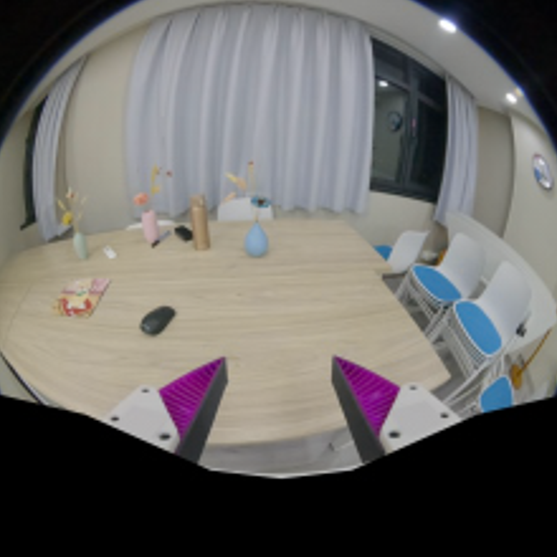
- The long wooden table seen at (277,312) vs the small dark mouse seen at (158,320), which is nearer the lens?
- the small dark mouse
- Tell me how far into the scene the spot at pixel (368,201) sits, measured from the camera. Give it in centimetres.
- 164.2cm
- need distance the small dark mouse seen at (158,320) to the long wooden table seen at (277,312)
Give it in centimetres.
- 31.0cm
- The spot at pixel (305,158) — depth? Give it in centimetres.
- 133.5cm
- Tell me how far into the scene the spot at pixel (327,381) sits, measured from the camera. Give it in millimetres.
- 423mm
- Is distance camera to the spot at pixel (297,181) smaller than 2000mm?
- yes
